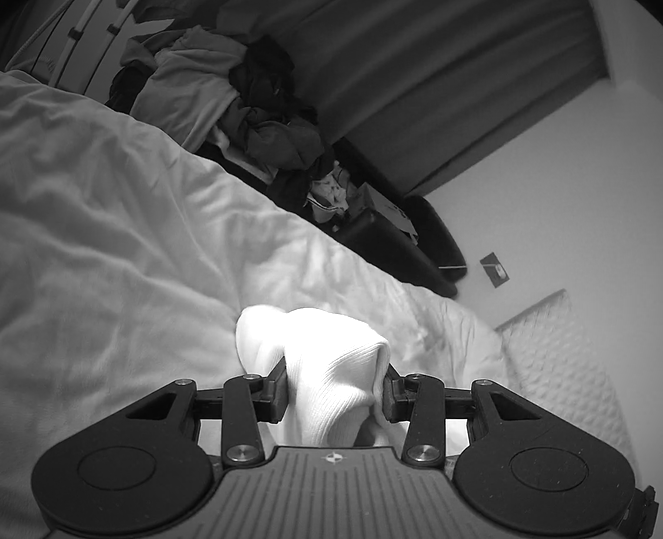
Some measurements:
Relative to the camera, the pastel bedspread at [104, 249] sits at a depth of nineteen centimetres.
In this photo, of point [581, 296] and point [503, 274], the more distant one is point [503, 274].
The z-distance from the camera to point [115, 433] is five centimetres.
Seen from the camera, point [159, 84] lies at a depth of sixty-one centimetres.
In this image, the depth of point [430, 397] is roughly nine centimetres.
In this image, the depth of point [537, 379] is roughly ninety-two centimetres.
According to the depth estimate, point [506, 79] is one hundred ten centimetres from the camera.
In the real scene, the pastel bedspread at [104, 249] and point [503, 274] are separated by one hundred forty-five centimetres, point to point.
